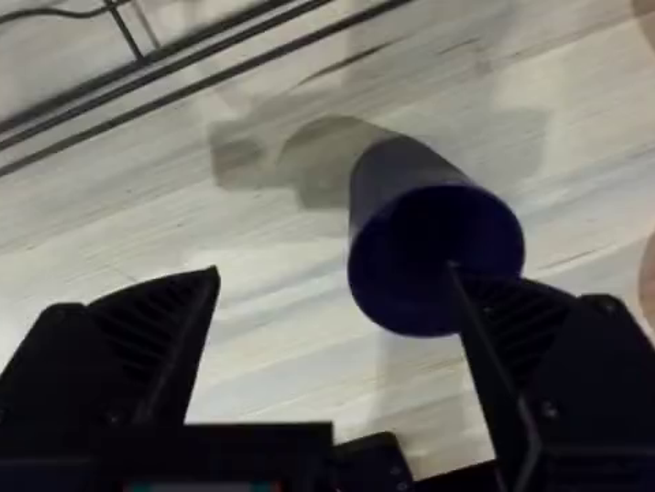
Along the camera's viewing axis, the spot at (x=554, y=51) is 274 mm out.
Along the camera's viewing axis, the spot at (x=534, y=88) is 282 mm out.
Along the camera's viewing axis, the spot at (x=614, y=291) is 350 mm out.
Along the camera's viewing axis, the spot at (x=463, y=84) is 279 mm out.
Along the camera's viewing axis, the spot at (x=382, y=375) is 375 mm out.
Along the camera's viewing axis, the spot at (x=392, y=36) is 266 mm out.
